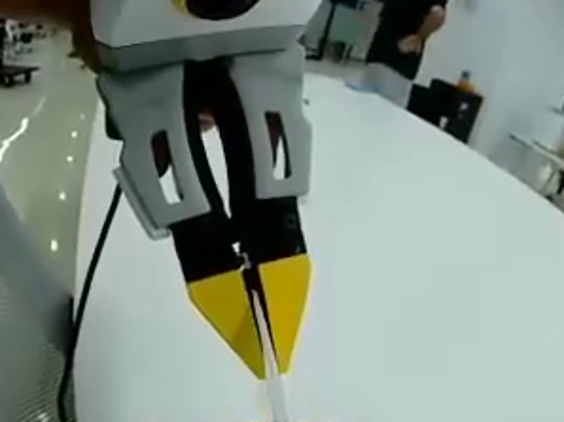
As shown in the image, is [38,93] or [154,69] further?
[38,93]

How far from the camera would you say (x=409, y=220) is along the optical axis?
62.2 centimetres

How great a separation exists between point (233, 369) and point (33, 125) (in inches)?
124.42

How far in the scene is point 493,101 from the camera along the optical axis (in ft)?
7.28

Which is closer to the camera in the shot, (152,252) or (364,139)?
(152,252)

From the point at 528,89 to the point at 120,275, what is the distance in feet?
8.95

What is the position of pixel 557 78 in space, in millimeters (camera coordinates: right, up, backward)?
(1923, 955, -2193)

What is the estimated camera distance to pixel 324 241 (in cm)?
49.9

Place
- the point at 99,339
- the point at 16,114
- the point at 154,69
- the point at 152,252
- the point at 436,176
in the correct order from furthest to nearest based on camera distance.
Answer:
the point at 16,114
the point at 436,176
the point at 152,252
the point at 99,339
the point at 154,69

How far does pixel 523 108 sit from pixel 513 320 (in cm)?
239.6

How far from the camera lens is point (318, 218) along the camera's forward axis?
55.1 centimetres

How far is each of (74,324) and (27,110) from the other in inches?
138.52

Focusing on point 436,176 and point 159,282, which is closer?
point 159,282

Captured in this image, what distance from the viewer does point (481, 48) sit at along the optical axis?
2.22 meters

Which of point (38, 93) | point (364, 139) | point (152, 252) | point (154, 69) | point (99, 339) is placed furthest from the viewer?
point (38, 93)

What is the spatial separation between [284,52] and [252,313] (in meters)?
0.10

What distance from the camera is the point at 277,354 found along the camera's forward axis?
14.8 centimetres

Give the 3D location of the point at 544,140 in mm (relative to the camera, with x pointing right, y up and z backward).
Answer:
(1675, 469, -2127)

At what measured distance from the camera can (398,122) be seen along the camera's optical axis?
1345 mm

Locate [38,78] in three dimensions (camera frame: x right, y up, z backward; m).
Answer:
(-2.756, 1.548, -3.753)

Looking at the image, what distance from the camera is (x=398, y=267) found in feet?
1.59

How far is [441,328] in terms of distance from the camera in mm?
396

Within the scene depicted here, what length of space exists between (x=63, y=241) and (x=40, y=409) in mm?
1674
